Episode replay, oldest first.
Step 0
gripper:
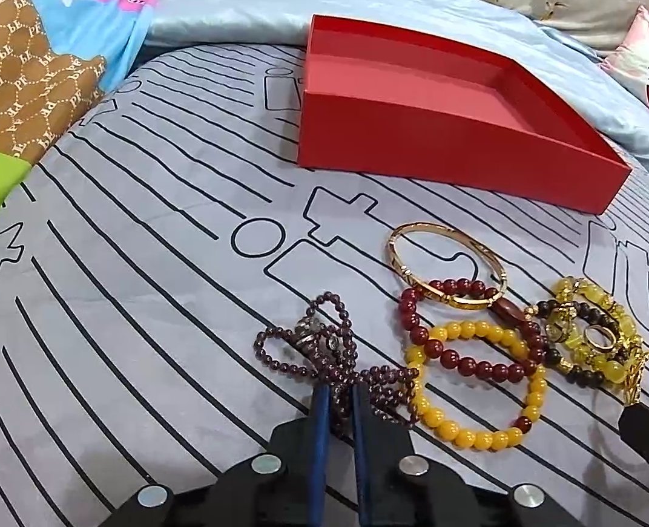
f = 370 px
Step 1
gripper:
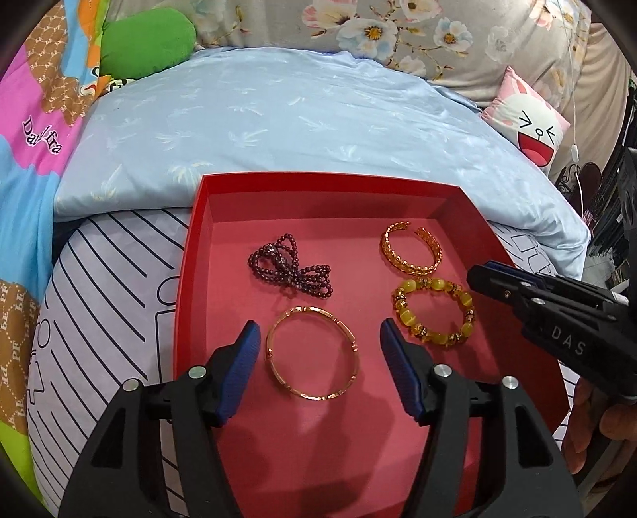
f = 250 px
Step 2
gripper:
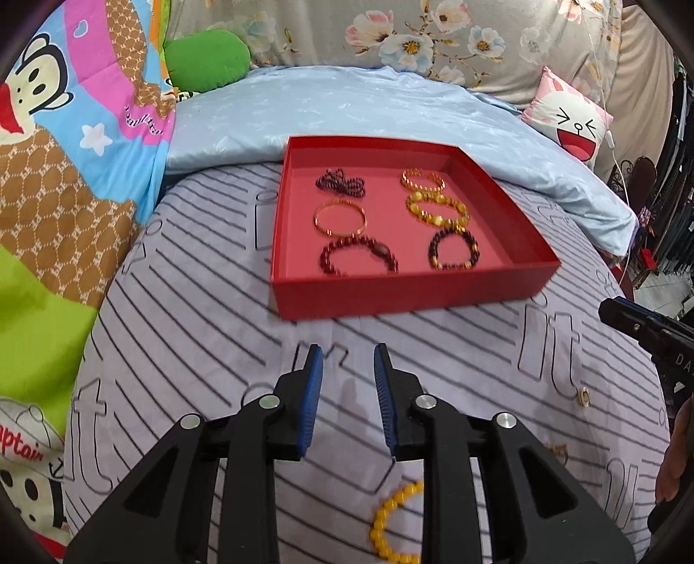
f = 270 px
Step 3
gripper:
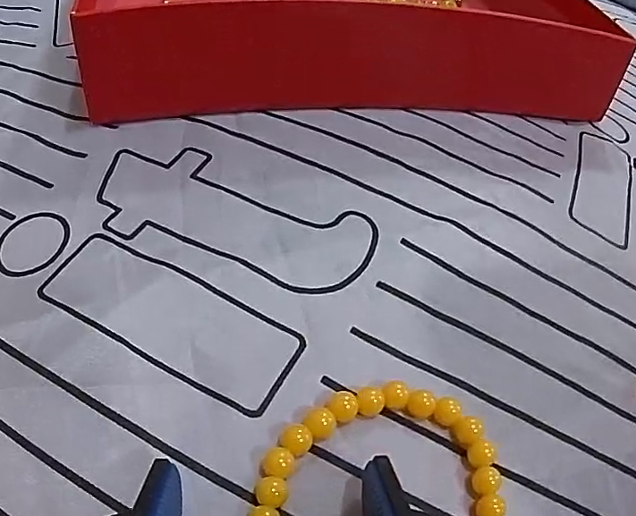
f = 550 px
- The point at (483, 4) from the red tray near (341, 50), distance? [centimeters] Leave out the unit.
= 19.4
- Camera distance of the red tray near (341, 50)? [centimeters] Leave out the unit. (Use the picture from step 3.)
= 19.7
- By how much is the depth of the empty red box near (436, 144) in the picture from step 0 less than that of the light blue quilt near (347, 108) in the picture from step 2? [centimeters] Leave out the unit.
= 23.3
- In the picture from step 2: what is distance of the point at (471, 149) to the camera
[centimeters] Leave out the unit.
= 36.5
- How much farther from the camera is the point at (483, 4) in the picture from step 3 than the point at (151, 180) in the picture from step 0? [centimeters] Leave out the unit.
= 13.6
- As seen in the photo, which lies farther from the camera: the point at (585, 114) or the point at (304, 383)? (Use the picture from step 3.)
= point at (585, 114)
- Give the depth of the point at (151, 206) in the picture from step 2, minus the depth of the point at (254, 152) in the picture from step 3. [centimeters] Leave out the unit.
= 8.4
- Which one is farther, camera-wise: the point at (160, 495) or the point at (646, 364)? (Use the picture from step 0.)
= point at (646, 364)
